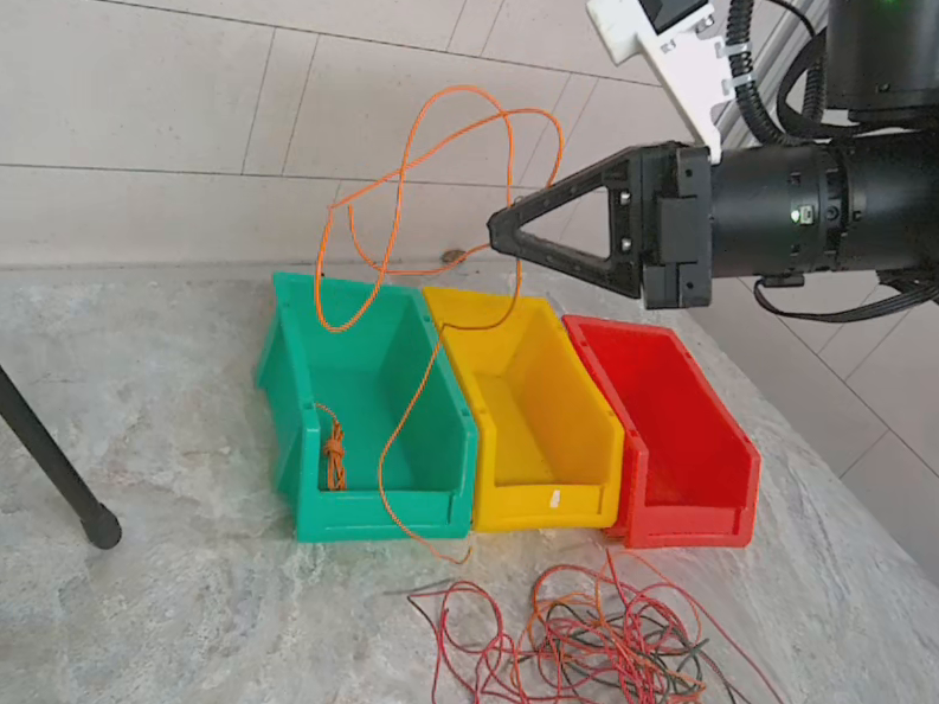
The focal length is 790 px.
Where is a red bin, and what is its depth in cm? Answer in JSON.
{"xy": [690, 459], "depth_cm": 64.9}
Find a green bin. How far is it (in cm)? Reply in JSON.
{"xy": [352, 370], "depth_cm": 63.0}
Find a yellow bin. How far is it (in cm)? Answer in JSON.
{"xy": [548, 459], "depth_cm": 62.9}
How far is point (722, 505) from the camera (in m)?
0.61
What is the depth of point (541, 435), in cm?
64.3
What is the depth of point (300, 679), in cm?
44.4
